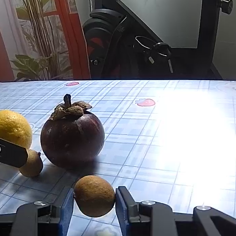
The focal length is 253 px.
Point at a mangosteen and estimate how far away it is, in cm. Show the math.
Position in the image: (72, 141)
Endpoints: (48, 119), (99, 152)
Size in pixels = √((99 − 48)² + (152 − 119)²) = 61 px
Real size ≈ 5.4 cm
Distance = focal length × real size / size in pixels = 253 × 5.4 / 61 = 22.4 cm
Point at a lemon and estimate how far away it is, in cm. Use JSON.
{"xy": [8, 127], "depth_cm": 24.4}
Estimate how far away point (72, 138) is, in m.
0.210
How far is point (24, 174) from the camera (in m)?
0.237
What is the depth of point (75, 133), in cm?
21.0
